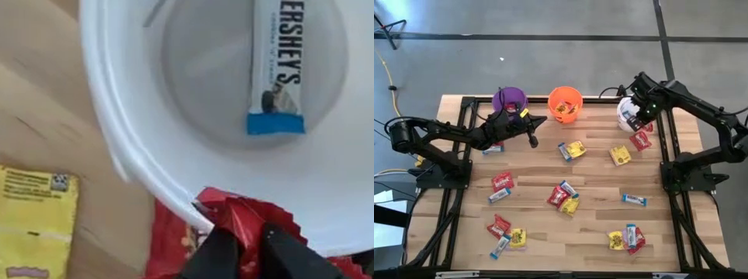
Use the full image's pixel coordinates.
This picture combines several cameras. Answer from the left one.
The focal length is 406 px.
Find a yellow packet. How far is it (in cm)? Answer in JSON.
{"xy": [3, 228], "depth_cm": 22.9}
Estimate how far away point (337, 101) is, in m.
0.239
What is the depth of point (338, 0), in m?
0.227
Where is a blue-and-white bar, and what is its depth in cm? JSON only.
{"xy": [280, 46], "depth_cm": 22.4}
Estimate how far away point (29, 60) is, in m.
0.222
